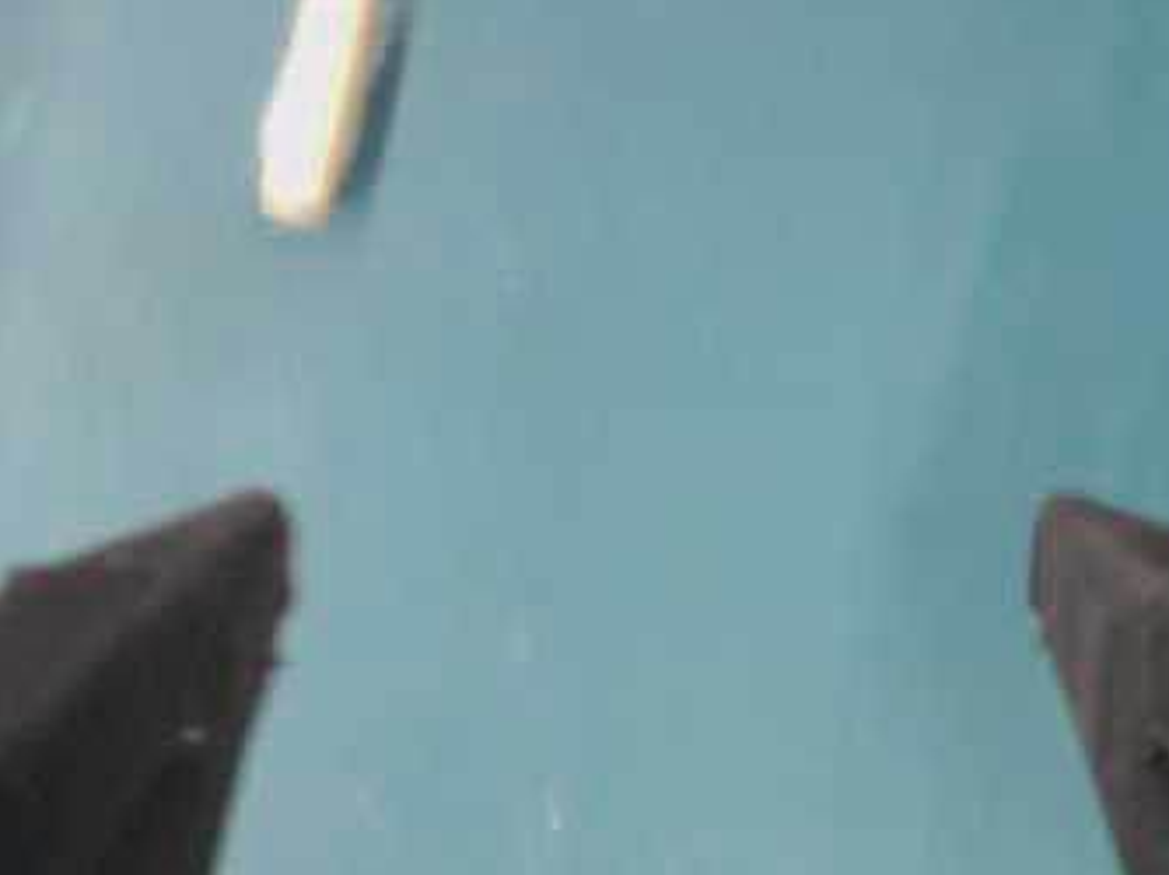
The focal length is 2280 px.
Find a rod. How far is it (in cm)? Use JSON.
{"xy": [323, 99], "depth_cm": 25.1}
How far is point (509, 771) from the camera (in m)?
0.26
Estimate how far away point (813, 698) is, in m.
0.26
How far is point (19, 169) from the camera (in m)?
0.26
